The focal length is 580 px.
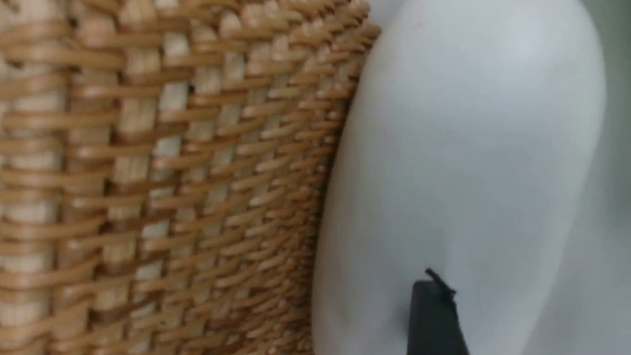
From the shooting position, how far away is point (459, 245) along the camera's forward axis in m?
0.119

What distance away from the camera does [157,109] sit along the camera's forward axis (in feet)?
0.312

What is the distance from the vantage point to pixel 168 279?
10.7cm

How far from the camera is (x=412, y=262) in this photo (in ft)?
0.400

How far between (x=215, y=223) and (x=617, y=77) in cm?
10.2

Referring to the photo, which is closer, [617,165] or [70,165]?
[70,165]

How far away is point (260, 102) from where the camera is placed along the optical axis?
0.114m

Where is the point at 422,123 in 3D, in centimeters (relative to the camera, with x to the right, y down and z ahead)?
(2.1, -1.1, 11.6)

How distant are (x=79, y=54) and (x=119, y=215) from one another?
2.6 centimetres

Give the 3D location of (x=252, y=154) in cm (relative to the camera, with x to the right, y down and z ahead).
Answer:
(-1.3, -0.5, 11.6)

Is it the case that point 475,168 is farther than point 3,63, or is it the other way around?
point 475,168

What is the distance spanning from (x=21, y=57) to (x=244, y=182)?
0.049 metres

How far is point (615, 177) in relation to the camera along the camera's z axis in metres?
0.141

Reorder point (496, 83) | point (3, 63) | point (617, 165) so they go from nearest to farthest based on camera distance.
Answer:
point (3, 63) < point (496, 83) < point (617, 165)

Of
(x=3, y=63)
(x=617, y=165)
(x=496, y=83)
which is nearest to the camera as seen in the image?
(x=3, y=63)

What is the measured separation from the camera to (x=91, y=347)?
98mm

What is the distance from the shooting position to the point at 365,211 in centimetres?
12.5

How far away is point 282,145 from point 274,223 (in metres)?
0.018

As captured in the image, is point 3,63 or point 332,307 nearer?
point 3,63

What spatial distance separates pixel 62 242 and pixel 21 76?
0.98 inches

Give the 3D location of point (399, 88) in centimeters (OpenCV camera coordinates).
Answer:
(1.7, -1.8, 11.9)

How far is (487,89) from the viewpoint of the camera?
0.111 meters

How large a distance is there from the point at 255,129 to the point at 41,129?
4.3cm
